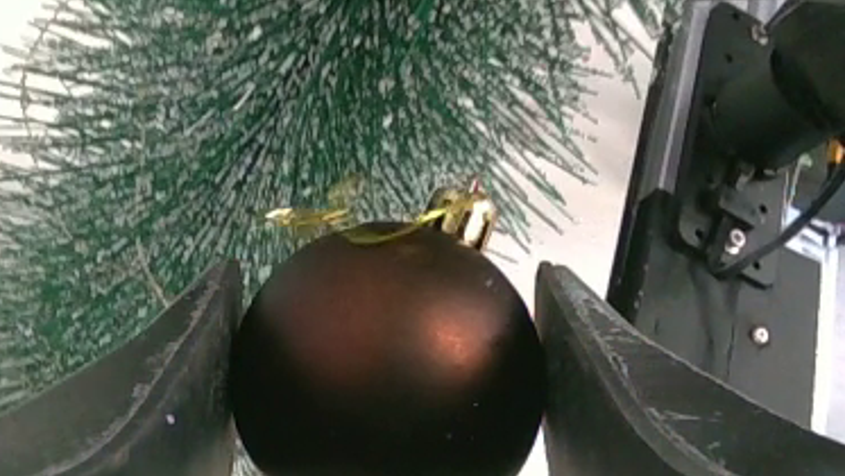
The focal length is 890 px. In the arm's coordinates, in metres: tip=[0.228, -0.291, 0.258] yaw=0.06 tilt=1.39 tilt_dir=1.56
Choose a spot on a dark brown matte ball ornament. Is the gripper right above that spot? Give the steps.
Dark brown matte ball ornament: pixel (388, 375)
Going straight down, the gripper lands at: (397, 284)
Error right in the picture ~ -0.008 m
Error up in the picture ~ -0.022 m
Picture right, in the arm's axes = (cos(yaw), sin(yaw)) = (cos(0.06), sin(0.06)) = (0.998, 0.060)
Picture up, in the arm's axes = (-sin(yaw), cos(yaw)) = (-0.060, 0.998)
Move = error right * picture right + error up * picture up = -0.008 * (0.998, 0.060) + (-0.022) * (-0.060, 0.998) = (-0.007, -0.022) m
Target = tip + move = (0.228, -0.291) + (-0.007, -0.022) = (0.221, -0.313) m
Distance to move = sqrt((-0.007)**2 + (-0.022)**2) = 0.023 m
Lined up (within 0.02 m)? 0.023 >= 0.02, so no
